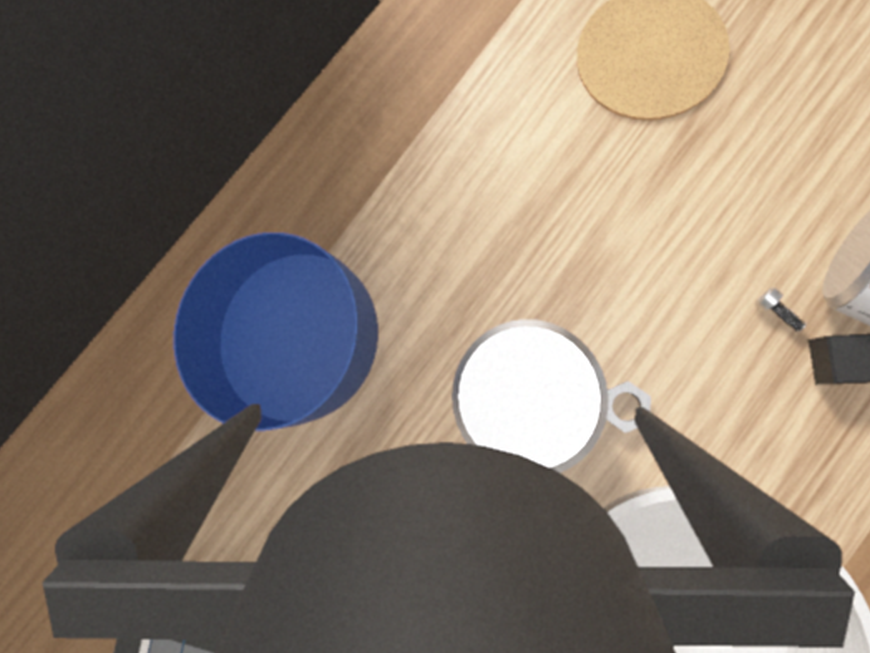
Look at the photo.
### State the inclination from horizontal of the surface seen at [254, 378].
0°

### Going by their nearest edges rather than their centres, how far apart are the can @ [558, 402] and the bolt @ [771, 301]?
105 millimeters

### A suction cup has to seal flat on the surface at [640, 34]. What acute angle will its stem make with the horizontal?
90°

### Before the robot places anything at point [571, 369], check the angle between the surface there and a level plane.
0°

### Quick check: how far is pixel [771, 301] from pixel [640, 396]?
92 millimeters

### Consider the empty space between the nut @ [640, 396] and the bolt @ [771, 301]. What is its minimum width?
82 millimeters

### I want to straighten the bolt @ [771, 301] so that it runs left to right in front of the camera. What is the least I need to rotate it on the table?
48°

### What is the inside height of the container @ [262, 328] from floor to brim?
47 millimeters

